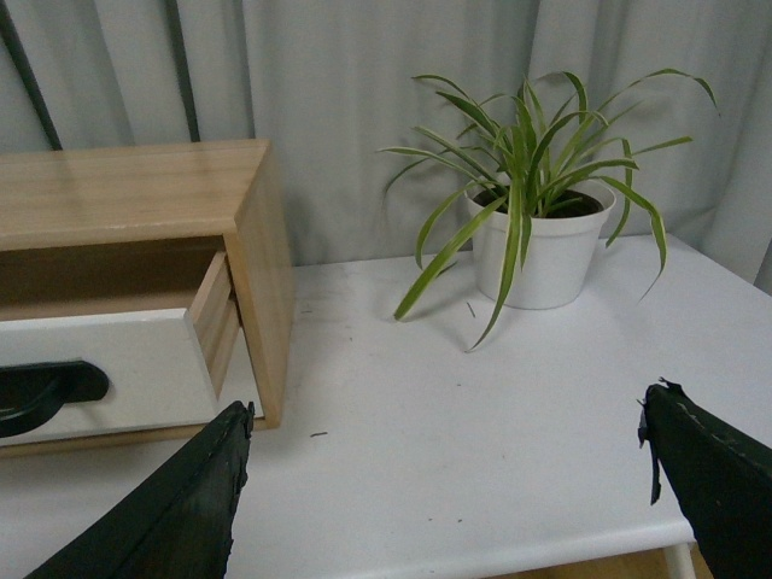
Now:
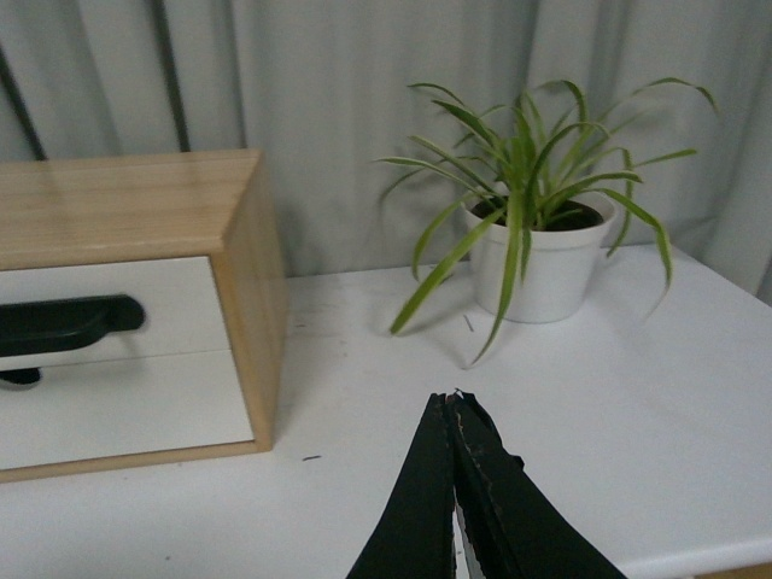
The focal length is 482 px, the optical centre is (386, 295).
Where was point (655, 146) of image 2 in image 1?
[654, 136]
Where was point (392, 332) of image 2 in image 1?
[396, 317]
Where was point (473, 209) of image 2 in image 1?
[475, 197]
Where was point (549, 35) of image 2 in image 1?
[549, 27]
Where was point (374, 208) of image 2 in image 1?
[379, 197]
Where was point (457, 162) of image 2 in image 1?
[460, 152]
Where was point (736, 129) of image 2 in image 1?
[735, 119]
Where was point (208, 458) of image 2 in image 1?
hidden
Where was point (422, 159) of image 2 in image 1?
[426, 149]
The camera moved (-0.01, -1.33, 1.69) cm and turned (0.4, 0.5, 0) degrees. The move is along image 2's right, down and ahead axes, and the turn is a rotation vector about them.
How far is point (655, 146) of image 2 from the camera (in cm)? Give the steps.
Match in image 1: (654, 136)
Lens distortion: small
Corrected for the turn = (654, 136) rotated by (-0.4, -0.5, 0) degrees = (648, 140)
Disparity in x = 648 - 655 = -7 px, too small to triangulate
Estimated depth ≈ 66.4 cm
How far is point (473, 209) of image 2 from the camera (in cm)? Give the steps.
Match in image 1: (475, 197)
Lens distortion: small
Corrected for the turn = (475, 197) rotated by (-0.4, -0.5, 0) degrees = (471, 201)
Disparity in y = 201 - 209 = -8 px, too small to triangulate
Estimated depth ≈ 63.5 cm
